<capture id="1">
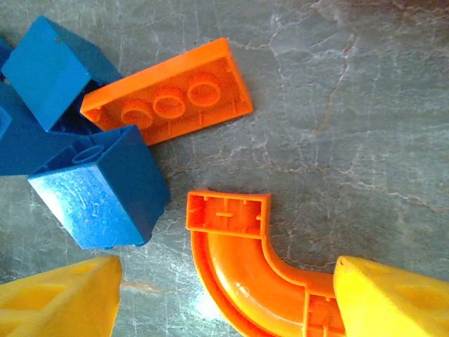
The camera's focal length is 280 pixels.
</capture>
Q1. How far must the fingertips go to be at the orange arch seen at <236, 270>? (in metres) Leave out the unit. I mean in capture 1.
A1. 0.019

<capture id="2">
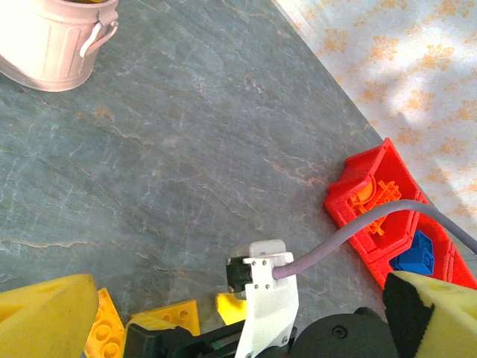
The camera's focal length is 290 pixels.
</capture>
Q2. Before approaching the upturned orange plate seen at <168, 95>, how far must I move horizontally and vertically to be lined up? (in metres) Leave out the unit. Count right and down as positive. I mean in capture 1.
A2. (-0.023, -0.051)

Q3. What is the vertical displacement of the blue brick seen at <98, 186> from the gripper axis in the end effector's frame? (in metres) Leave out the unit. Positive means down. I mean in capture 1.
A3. -0.025

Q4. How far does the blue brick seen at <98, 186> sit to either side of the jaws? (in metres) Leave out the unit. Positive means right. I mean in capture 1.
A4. -0.045

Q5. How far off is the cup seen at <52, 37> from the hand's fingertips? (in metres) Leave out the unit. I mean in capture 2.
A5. 0.225

